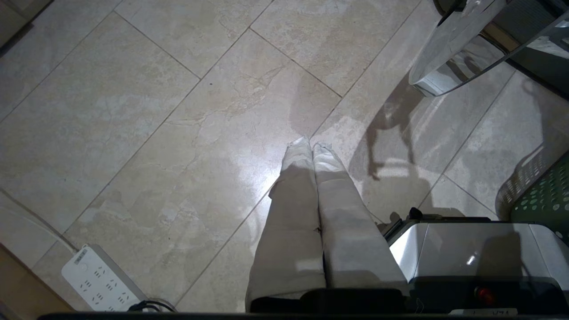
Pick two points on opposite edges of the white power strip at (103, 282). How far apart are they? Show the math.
Physical span: about 11.5 cm
Edges: (84, 301), (119, 268)
Span in the image = sqrt((119 - 84)^2 + (301 - 268)^2) = 48 px
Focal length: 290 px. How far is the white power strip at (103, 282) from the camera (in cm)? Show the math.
Distance = focal length * physical span / span in the image = 290 * 11.5 / 48 = 69.5 cm
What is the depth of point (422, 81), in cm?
30.2
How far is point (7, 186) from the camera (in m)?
0.788
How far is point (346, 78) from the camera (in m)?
0.808
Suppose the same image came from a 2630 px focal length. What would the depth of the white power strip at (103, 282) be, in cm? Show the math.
Distance = focal length * physical span / span in the image = 2630 * 11.5 / 48 = 630.1 cm
